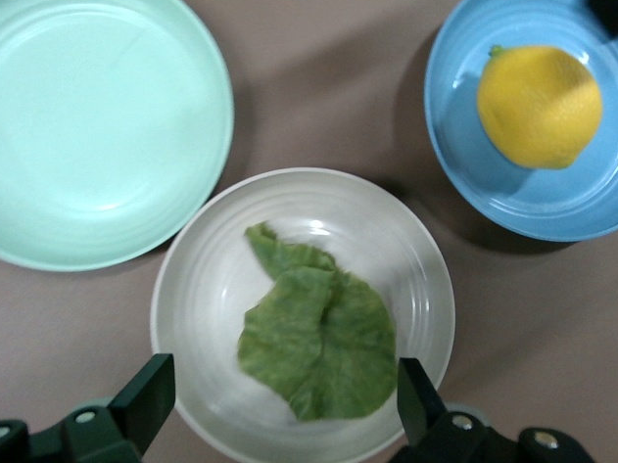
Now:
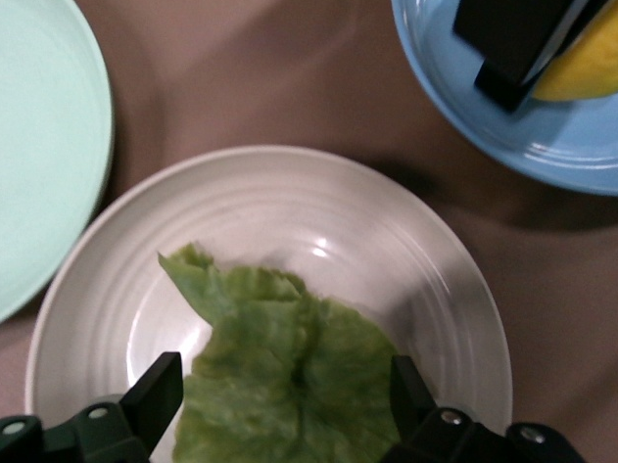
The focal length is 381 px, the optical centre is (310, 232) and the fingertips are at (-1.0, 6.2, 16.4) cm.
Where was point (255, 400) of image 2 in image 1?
[297, 329]
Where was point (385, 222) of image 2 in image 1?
[393, 230]
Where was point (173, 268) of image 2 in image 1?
[254, 238]
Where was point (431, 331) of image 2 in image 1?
[409, 302]
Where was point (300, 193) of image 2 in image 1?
[342, 201]
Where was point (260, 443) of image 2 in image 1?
[295, 356]
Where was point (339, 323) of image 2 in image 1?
[355, 289]
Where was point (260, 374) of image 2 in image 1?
[302, 313]
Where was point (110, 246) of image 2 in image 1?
[212, 216]
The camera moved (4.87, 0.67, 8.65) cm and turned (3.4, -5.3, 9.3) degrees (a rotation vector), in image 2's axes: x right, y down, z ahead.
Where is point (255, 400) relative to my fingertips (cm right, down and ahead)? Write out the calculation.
In image 1: (297, 329)
Lens distortion: small
Without the rotation = (297, 329) rotated by (-3.4, 5.3, -9.3) degrees = (350, 352)
Shift in x = 350 - 255 = 95 px
Pixels from centre = 350 - 310 = 40 px
Depth = (focal length · move right - pixels from centre · move ahead) / shift = (381 · 4.87 - 40 · 8.65) / 95 = (1855.47 - 346) / 95 = 1509.47 / 95 = 15.9 cm
Right of the camera = (x - centre x) · depth / focal length = (255 - 310) · 15.9 / 381 = -2.3 cm
Down from the camera = (y - centre y) · depth / focal length = (400 - 232) · 15.9 / 381 = 7.0 cm
Offset = (right, down, depth) - fingertips = (-2.3, 7.0, 15.9) - (-1.0, 6.2, 16.4) = (-1.3, 0.8, -0.5) cm
Is that point where the fingertips would close? yes
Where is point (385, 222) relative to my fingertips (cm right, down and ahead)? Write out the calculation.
In image 1: (393, 230)
Lens distortion: small
Without the rotation = (393, 230) rotated by (-3.4, 5.3, -9.3) degrees = (431, 236)
Shift in x = 431 - 385 = 46 px
Pixels from centre = 431 - 310 = 121 px
Depth = (focal length · move right - pixels from centre · move ahead) / shift = (381 · 4.87 - 121 · 8.65) / 46 = (1855.47 - 1046.65) / 46 = 808.82 / 46 = 17.6 cm
Right of the camera = (x - centre x) · depth / focal length = (385 - 310) · 17.6 / 381 = 3.5 cm
Down from the camera = (y - centre y) · depth / focal length = (222 - 232) · 17.6 / 381 = -0.5 cm
Offset = (right, down, depth) - fingertips = (3.5, -0.5, 17.6) - (-1.0, 6.2, 16.4) = (4.5, -6.7, 1.2) cm
Is that point where the fingertips would close? no
